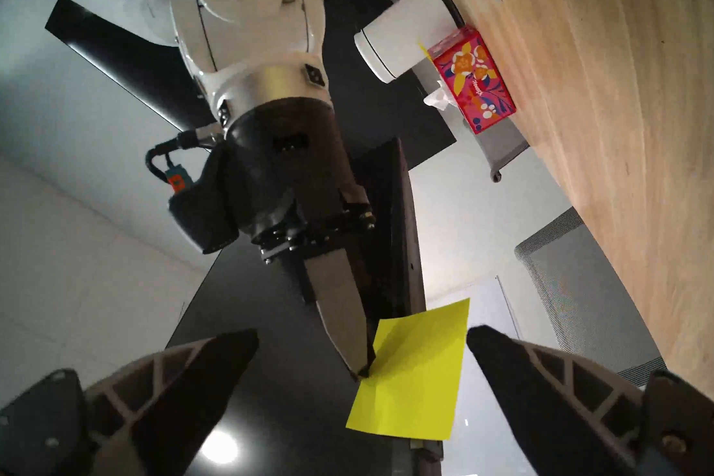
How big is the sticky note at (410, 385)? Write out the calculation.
Real size ≈ 7.5 cm
Opposite edges: (396, 436), (432, 309)
Size in pixels = √((432 - 396)² + (436 - 309)²) = 132 px
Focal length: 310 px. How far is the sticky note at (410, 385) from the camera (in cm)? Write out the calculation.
Depth = focal length × real size / size in pixels = 310 × 7.5 / 132 = 17.6 cm
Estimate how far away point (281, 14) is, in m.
0.175
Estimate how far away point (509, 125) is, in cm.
98.5
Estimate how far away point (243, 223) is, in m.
0.184
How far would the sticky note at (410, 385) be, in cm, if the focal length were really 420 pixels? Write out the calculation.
Depth = focal length × real size / size in pixels = 420 × 7.5 / 132 = 23.9 cm
